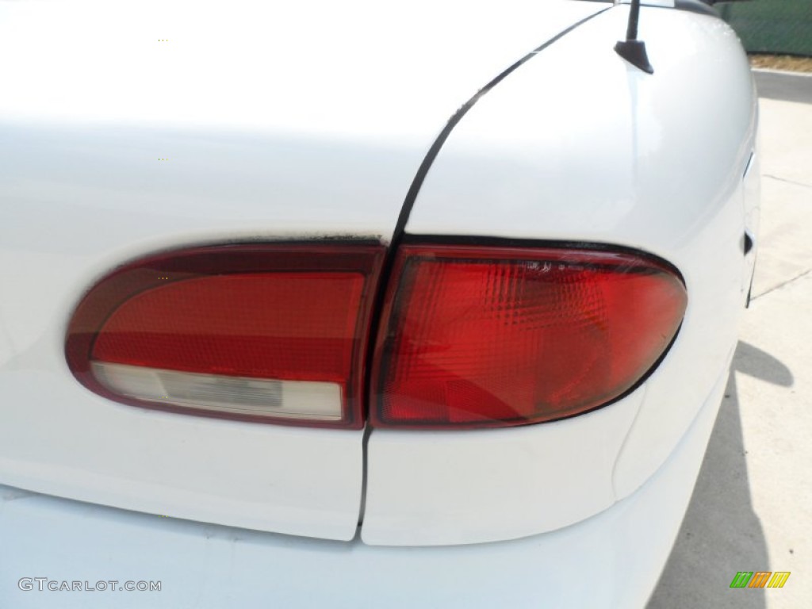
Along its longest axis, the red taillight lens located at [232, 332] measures 23 cm.
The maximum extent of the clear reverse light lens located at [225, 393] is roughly 19 cm.
